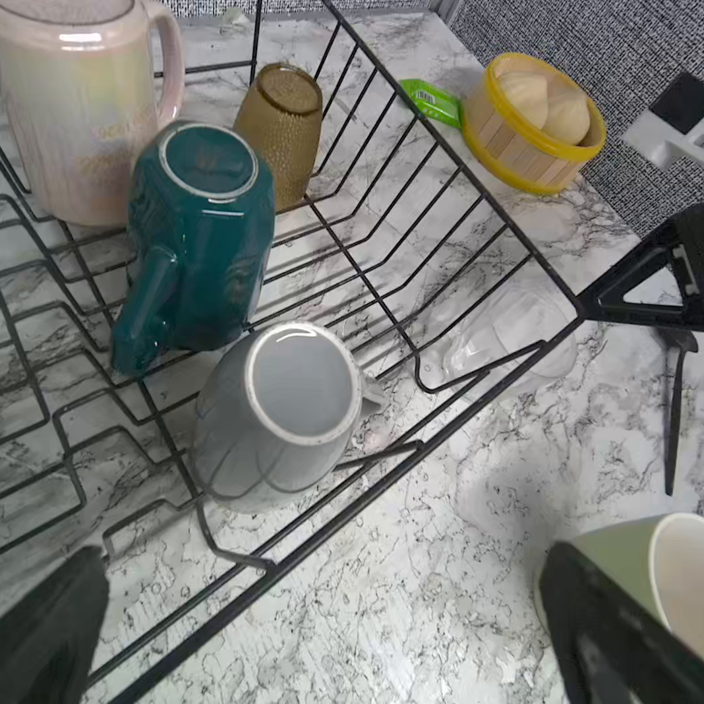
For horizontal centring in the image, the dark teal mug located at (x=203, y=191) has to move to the right.
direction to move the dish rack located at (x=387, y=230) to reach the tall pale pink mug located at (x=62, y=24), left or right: left
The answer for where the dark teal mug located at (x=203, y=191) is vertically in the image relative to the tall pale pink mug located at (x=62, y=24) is down.
